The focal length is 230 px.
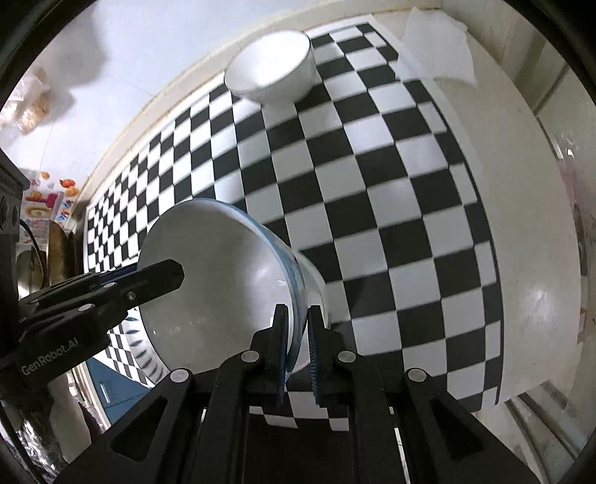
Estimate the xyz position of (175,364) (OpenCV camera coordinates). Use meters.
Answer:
(-0.081, 0.075, 0.125)

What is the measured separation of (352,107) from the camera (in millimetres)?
208

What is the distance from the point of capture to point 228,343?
156mm

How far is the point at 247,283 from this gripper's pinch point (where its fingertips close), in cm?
4.8

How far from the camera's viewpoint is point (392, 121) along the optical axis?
0.631 ft

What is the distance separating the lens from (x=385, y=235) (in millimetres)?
196

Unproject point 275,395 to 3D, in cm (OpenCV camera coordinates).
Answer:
(-0.7, 4.7, 6.5)

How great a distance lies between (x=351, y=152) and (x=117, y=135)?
1.723 feet

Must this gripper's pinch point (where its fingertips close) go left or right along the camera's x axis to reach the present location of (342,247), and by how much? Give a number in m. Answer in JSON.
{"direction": "right", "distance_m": 0.041}

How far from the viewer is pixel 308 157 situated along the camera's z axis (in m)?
0.23

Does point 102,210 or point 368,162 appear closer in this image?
point 368,162

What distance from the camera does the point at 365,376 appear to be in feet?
0.21

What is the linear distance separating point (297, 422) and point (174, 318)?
7.74 inches

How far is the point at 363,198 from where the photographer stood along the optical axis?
205mm

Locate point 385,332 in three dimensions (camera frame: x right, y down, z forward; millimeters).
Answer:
(82, 73, 192)

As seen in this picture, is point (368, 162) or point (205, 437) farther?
point (368, 162)

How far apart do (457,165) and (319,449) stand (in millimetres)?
353

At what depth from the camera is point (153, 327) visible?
0.13m

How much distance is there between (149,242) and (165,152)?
30.6 centimetres

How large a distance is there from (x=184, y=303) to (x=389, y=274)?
169 mm

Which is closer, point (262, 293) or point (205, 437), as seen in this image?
point (205, 437)

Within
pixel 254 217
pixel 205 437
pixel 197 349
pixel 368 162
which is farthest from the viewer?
pixel 254 217

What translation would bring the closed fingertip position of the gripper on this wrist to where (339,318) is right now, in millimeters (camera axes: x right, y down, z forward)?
(39, 26, 81)

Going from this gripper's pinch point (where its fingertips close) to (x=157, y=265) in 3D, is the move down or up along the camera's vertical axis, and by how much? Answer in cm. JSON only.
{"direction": "up", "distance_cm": 2.9}

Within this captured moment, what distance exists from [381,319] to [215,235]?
0.518ft

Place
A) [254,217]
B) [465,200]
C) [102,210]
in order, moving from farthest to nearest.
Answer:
[102,210], [254,217], [465,200]

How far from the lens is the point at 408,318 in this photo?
18.5cm
